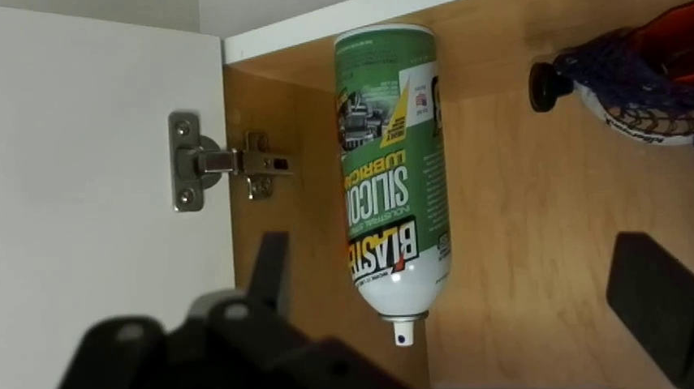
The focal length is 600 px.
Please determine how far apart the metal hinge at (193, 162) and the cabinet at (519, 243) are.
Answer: 34.5 cm.
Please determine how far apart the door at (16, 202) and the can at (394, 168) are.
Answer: 21.4 cm.
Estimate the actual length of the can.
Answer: 19.5 cm.
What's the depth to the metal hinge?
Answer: 40.0 cm.
